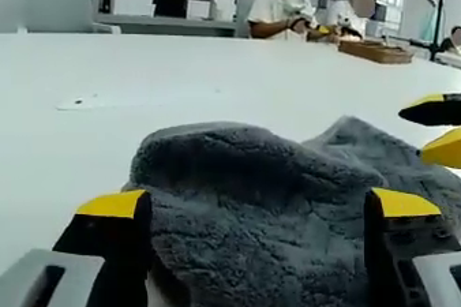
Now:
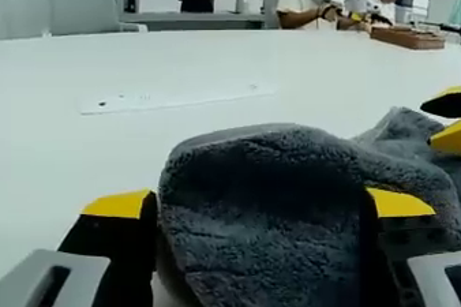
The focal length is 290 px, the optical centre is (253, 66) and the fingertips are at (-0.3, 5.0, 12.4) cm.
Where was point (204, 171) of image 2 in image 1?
[168, 157]
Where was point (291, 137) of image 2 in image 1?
[239, 133]
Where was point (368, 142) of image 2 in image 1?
[316, 145]
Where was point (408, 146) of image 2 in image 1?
[351, 151]
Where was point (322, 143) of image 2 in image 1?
[266, 140]
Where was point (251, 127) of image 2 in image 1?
[208, 123]
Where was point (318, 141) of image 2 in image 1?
[262, 138]
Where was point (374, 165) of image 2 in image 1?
[310, 161]
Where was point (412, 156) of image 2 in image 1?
[354, 158]
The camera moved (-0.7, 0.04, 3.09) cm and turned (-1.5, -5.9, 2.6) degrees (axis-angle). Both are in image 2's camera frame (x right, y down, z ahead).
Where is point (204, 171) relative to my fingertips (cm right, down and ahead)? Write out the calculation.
In image 1: (168, 157)
Lens distortion: small
Corrected for the turn = (168, 157) rotated by (1.5, 5.9, -2.6) degrees = (204, 150)
Disparity in y = 150 - 171 = -21 px
Pixels from centre = 150 - 66 = 84 px
Depth = (focal length * move down - pixels from centre * move ahead) / disparity = (290 * 0.04 - 84 * 3.09) / (-21) = (11.6 - 259.56) / (-21) = -247.96 / (-21) = 11.8 cm
Right of the camera ≈ -2.1 cm
Down from the camera ≈ 4.5 cm
From the fingertips = (right, down, depth) - fingertips = (-2.1, 4.5, 11.8) - (-0.3, 5.0, 12.4) = (-1.8, -0.5, -0.6) cm
Between the fingers? yes
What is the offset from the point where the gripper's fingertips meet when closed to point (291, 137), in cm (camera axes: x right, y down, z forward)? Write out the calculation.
In image 1: (239, 133)
Lens distortion: too large to triangulate
Estimated depth ≈ 13.3 cm
Right of the camera = (x - centre x) * depth / focal length = (291 - 253) * 13.3 / 290 = 1.7 cm
Down from the camera = (y - centre y) * depth / focal length = (137 - 66) * 13.3 / 290 = 3.3 cm
From the fingertips = (right, down, depth) - fingertips = (1.7, 3.3, 13.3) - (-0.3, 5.0, 12.4) = (2.0, -1.7, 0.9) cm
Between the fingers? maybe
